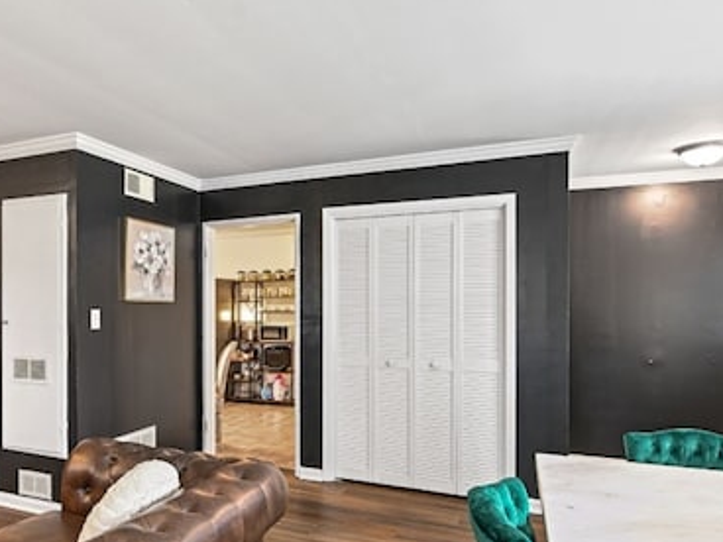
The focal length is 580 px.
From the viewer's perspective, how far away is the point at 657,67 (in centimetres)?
304

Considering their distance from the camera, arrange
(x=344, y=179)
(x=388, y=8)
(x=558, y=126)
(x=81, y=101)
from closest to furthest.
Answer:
(x=388, y=8) → (x=81, y=101) → (x=558, y=126) → (x=344, y=179)

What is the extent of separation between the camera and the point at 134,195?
13.5 feet

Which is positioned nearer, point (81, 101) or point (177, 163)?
point (81, 101)

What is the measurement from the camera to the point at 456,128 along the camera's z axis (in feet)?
12.6

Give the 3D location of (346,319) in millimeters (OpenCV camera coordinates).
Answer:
(-141, 383, 4553)

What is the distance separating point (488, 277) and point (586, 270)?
147 centimetres

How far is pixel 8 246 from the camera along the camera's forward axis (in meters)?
3.65

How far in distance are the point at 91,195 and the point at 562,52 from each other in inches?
111

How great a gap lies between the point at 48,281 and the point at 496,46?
9.65 ft

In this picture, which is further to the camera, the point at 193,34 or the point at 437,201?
the point at 437,201

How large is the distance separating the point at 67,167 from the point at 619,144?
3.70 metres

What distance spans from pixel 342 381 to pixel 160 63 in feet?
8.99

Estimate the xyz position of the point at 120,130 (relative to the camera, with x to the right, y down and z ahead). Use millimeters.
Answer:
(-1533, -893, 3525)

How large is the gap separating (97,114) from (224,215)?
1.75m

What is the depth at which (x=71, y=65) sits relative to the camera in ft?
8.41

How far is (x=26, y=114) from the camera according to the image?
10.2ft

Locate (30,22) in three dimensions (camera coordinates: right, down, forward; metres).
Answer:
(-1.30, -0.98, 2.16)

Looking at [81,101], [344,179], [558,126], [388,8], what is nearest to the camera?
[388,8]

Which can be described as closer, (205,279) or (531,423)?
(531,423)

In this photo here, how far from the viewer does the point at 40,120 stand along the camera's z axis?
10.6 ft

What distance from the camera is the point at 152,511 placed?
1535mm

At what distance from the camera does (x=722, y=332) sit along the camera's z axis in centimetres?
511
